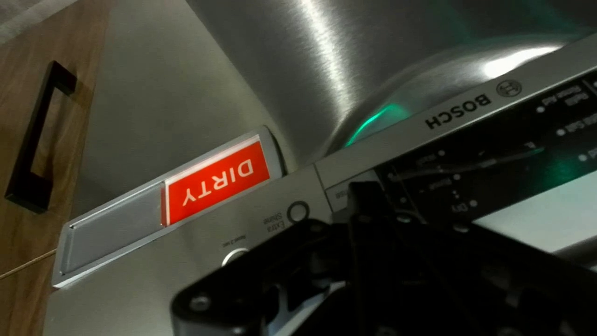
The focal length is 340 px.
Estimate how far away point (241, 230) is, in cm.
19.6
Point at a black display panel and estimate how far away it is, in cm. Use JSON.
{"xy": [495, 150], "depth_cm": 17.0}
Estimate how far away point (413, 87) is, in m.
0.226
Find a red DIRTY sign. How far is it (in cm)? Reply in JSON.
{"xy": [217, 180], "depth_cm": 23.2}
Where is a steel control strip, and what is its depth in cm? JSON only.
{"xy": [410, 135], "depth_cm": 18.7}
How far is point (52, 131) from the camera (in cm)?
40.4
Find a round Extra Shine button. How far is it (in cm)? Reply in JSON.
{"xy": [297, 211], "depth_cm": 18.9}
